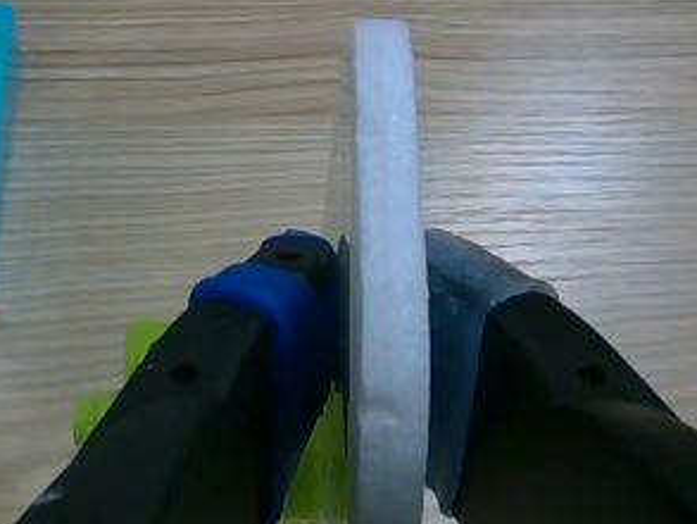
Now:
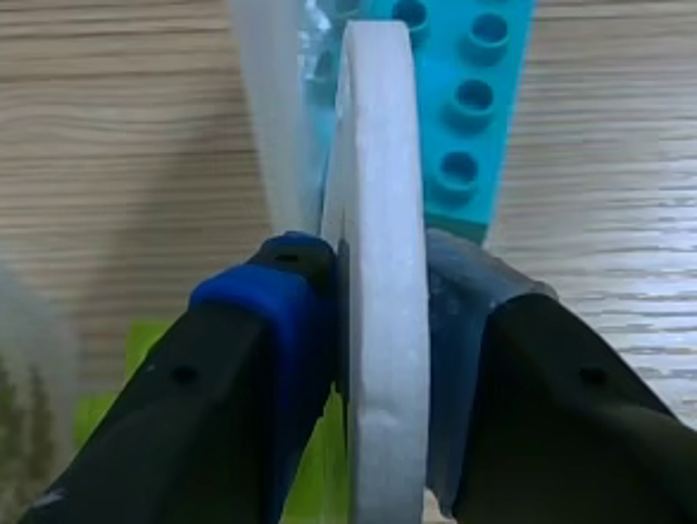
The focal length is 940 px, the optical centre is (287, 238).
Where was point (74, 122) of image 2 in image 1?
out of view
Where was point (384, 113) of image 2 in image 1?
moved
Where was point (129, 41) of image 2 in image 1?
out of view
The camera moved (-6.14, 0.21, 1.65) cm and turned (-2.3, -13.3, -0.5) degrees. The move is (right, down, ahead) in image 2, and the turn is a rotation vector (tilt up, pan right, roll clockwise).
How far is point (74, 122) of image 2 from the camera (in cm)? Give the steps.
Same point in image 1: out of view, so can't triangulate
Depth ≈ 21.0 cm
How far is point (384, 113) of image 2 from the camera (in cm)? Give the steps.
Same point in image 1: it moved, so can't triangulate
Depth ≈ 12.6 cm
